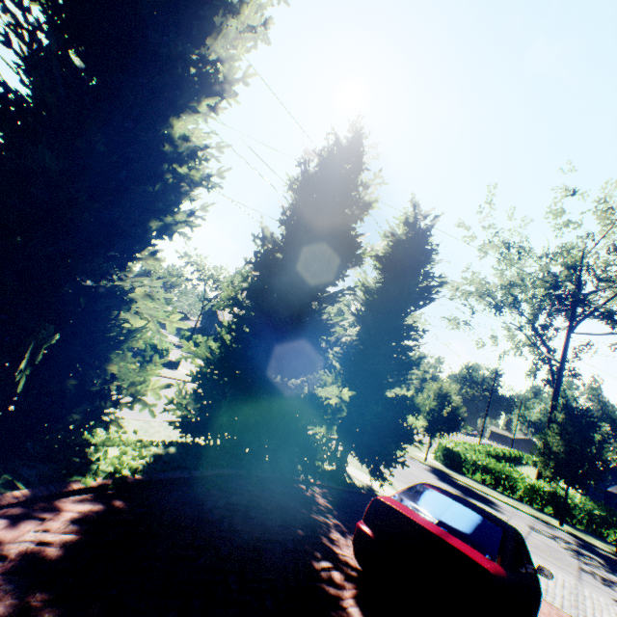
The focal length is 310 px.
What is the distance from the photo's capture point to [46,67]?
393cm

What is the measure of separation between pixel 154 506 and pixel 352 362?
29.0 ft

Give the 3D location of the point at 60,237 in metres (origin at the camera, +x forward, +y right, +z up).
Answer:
(4.38, -3.52, 1.01)

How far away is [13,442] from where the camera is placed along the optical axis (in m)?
4.02

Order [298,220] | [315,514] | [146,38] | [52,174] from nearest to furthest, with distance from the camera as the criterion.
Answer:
1. [52,174]
2. [146,38]
3. [315,514]
4. [298,220]

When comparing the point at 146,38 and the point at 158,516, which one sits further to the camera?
the point at 146,38

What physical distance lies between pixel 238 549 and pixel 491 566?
3.03 m

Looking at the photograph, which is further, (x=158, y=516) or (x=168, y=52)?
(x=168, y=52)

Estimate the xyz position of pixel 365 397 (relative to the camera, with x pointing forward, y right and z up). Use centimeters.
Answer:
(1227, 228, -355)

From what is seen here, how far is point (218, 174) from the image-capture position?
6.47m

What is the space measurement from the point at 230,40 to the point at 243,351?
6.34 m

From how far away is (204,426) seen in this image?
7316mm

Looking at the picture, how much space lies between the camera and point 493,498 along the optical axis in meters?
19.3

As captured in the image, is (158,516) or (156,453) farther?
(156,453)

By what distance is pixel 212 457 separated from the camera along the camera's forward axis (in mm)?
6676

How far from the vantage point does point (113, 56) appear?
4.81 meters

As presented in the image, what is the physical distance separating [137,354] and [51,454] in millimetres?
20620

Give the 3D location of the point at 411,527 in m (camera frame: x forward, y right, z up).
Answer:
(4.03, 1.34, -2.86)

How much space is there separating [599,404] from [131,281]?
10152 cm

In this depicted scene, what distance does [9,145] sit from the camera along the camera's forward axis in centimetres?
415

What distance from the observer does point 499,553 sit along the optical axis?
3.91 m

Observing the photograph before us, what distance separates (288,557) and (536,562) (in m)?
12.2

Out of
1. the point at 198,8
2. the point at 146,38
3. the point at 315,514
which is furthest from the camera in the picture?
the point at 315,514
